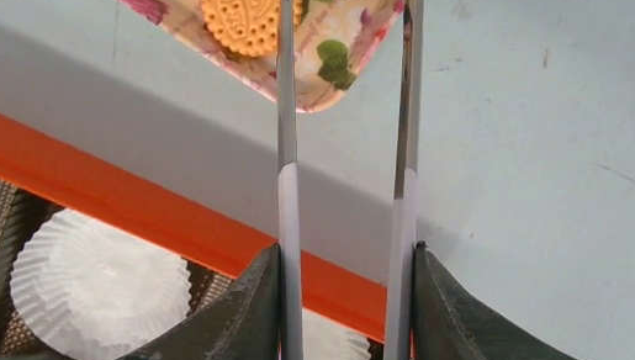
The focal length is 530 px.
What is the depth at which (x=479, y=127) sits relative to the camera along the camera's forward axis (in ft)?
0.902

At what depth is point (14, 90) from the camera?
28.0 cm

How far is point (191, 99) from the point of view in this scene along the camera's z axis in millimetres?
277

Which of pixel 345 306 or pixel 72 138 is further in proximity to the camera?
pixel 72 138

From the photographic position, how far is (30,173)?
238mm

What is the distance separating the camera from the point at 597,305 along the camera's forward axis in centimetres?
29.6

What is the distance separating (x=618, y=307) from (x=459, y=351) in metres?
0.272

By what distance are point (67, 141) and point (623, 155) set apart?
0.294 meters

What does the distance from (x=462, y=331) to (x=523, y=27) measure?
0.219 m

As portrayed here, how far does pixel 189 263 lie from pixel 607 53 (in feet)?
0.783

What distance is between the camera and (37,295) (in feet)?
0.951

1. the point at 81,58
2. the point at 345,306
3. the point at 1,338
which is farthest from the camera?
the point at 1,338

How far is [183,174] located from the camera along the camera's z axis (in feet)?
0.940

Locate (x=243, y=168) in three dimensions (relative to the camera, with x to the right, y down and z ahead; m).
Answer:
(-0.038, -0.006, 0.285)

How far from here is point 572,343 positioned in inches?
11.90

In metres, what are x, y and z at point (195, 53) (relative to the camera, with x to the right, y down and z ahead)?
(-0.060, -0.063, 0.272)

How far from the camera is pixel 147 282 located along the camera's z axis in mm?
294

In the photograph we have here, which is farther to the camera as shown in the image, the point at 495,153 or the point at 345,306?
the point at 495,153

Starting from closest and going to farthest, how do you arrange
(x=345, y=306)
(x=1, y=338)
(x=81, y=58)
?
1. (x=345, y=306)
2. (x=81, y=58)
3. (x=1, y=338)

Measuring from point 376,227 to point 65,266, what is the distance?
0.553ft

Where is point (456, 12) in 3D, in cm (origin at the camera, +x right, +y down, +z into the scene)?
(7.0, -8.3, 26.3)

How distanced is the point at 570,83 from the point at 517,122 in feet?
0.109

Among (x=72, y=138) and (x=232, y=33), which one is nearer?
(x=232, y=33)
